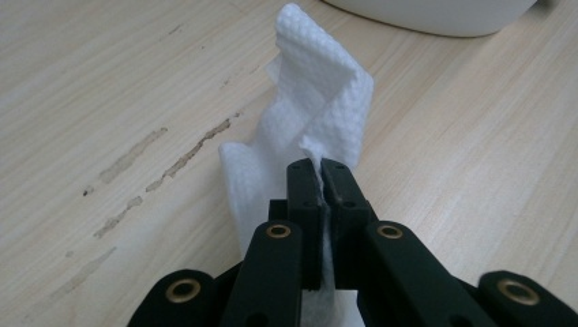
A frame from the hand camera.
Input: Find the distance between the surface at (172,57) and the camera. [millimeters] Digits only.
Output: 196
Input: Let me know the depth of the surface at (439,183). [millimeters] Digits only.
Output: 169
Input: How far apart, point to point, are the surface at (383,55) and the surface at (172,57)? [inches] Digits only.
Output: 6
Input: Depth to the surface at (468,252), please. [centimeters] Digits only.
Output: 16
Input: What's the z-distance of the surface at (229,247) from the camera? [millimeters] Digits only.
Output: 151
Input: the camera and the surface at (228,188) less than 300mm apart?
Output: Yep.
